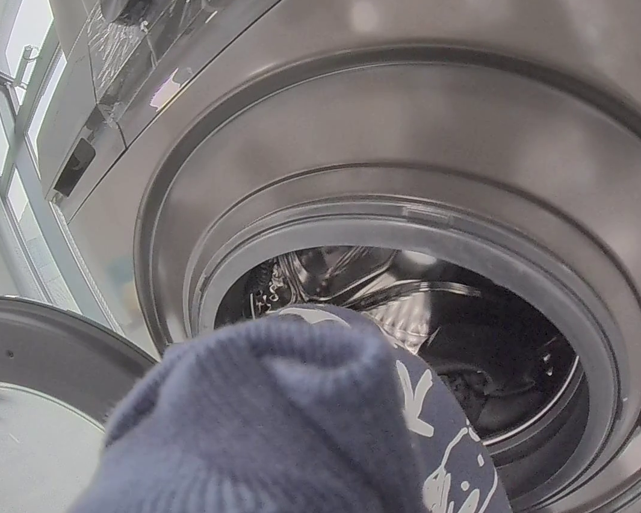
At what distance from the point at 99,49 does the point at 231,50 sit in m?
0.135

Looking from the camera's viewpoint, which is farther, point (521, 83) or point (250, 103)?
point (250, 103)

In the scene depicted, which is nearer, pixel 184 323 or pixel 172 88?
pixel 172 88

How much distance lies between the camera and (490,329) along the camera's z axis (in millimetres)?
370

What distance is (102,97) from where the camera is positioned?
17.4 centimetres

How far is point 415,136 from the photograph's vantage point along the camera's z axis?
127 mm

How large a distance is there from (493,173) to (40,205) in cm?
277.9

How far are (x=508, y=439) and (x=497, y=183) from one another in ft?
0.904

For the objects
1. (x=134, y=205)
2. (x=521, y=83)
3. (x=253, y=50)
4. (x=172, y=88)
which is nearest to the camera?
(x=521, y=83)

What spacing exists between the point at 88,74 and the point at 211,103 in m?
0.139

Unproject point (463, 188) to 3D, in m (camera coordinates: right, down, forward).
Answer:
(0.064, -0.029, 0.131)

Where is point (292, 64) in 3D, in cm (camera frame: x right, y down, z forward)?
(-1.1, -8.7, 12.5)

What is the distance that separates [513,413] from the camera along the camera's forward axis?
31.7cm

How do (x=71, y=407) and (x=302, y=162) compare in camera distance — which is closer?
(x=302, y=162)

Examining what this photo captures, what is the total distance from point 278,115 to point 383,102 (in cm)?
5.3

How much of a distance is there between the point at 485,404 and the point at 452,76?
1.216 feet

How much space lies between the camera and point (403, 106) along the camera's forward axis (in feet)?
0.400

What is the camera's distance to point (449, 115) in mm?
117

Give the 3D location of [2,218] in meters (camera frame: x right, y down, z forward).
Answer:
(-2.943, -0.230, 2.012)

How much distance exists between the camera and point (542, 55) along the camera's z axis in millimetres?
88

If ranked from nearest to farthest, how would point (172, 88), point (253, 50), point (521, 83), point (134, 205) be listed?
point (521, 83)
point (253, 50)
point (172, 88)
point (134, 205)

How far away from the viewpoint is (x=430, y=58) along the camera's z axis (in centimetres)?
10.6

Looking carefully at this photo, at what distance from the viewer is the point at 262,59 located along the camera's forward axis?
12.8cm
